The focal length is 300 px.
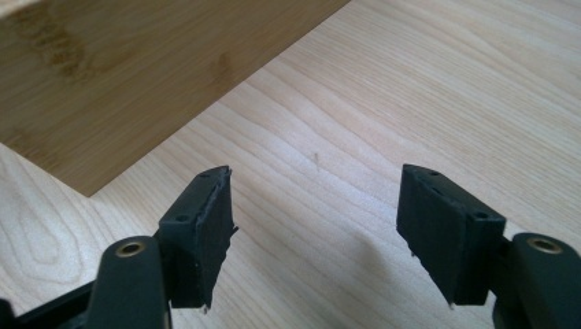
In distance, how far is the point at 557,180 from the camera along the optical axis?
0.437 ft

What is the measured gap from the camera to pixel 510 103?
0.155m

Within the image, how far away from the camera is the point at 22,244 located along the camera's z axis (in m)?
0.121

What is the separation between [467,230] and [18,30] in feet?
0.408

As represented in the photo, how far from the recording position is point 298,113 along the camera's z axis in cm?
15.4

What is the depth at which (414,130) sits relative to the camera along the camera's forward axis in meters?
0.147

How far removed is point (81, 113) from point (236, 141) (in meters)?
0.063

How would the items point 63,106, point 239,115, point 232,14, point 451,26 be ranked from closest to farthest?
point 63,106, point 232,14, point 239,115, point 451,26

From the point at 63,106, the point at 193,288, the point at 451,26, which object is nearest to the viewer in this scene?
the point at 193,288

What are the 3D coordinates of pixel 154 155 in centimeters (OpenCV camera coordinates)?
(-6.5, -0.4, 14.2)

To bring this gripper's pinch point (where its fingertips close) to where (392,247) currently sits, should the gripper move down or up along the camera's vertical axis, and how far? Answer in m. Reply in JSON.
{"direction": "down", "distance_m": 0.027}

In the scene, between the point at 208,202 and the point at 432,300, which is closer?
the point at 208,202

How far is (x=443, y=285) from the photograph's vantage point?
74 millimetres

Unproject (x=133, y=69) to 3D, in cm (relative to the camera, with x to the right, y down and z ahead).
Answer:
(-5.9, -3.6, 11.2)

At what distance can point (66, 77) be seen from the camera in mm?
95

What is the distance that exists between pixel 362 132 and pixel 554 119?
98 millimetres

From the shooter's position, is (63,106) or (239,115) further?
(239,115)

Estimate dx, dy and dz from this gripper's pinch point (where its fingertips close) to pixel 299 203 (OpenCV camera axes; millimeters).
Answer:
(-5, 10, 17)

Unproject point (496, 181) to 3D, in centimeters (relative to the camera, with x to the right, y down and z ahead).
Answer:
(9.3, 0.8, 13.3)

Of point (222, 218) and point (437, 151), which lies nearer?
point (222, 218)

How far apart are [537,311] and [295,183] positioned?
0.312ft

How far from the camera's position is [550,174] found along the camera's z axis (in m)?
0.135

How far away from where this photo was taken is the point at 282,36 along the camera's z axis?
16.7 centimetres

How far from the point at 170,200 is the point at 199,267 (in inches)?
2.87

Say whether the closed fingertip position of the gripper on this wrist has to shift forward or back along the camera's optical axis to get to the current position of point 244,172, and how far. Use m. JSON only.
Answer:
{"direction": "forward", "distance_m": 0.025}

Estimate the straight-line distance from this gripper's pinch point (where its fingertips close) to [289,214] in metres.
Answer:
0.023

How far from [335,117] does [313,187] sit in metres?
0.041
